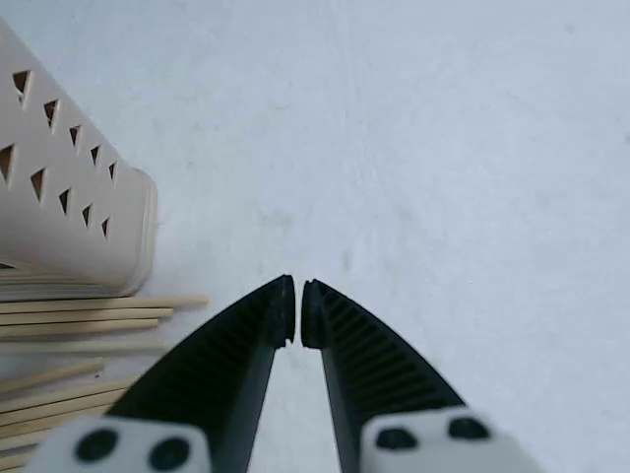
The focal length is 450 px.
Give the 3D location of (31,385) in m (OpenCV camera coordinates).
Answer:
(-0.137, 0.077, 0.221)

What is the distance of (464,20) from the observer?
27.7 centimetres

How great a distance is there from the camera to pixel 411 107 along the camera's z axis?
10.27 inches

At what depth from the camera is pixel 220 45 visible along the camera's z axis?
278mm

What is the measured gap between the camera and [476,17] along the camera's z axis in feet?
0.911

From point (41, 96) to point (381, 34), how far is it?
199mm

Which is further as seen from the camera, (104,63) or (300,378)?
(104,63)

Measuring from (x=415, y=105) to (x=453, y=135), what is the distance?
0.091 ft

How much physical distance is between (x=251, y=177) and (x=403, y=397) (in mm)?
182

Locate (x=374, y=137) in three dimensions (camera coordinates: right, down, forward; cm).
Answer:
(3.7, -5.3, 25.6)

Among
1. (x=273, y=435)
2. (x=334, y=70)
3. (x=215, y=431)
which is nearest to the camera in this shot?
(x=215, y=431)

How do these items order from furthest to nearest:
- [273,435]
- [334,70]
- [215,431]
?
[334,70], [273,435], [215,431]

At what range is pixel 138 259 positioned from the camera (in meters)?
0.229

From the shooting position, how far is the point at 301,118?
26.1cm

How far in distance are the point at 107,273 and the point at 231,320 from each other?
116mm

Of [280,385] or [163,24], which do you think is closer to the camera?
[280,385]

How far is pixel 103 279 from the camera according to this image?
0.682ft

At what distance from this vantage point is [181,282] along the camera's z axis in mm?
236

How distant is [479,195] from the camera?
0.801ft

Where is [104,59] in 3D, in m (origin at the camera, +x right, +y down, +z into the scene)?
(-0.127, -0.105, 0.279)

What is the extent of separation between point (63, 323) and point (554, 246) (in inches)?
10.05

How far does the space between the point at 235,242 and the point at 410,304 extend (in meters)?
0.098

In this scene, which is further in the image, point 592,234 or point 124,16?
point 124,16
